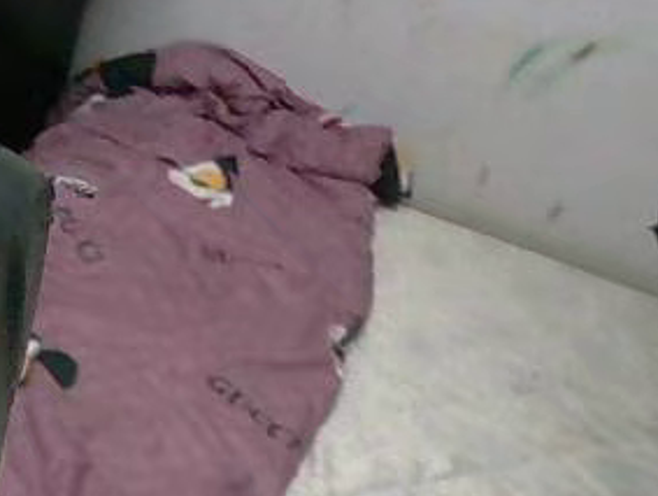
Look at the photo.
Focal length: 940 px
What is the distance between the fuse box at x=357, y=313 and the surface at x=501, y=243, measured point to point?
No fuse box in view.
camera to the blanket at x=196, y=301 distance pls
92 centimetres.
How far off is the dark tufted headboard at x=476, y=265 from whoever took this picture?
Not in the image.
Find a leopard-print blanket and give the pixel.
Not found.
